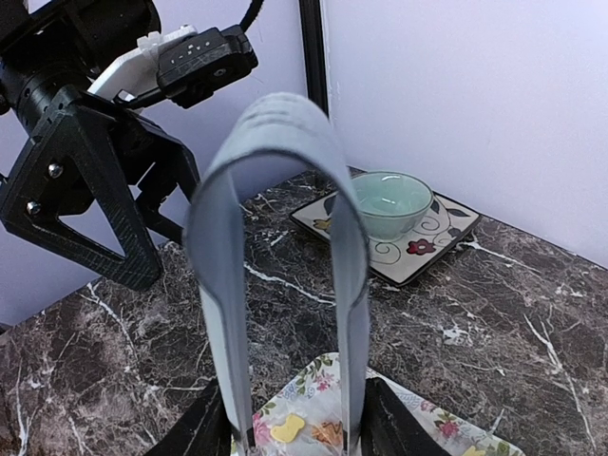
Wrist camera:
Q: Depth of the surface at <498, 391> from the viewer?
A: roughly 9.0 inches
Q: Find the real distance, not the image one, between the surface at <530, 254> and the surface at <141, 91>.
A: roughly 18.8 inches
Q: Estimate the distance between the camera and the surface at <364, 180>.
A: roughly 17.3 inches
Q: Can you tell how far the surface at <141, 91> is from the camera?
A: roughly 6.3 inches
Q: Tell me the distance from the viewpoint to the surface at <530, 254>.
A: roughly 14.5 inches
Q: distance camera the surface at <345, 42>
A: roughly 21.3 inches
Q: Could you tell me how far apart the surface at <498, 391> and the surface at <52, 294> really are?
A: roughly 23.4 inches
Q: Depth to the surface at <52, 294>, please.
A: roughly 16.0 inches
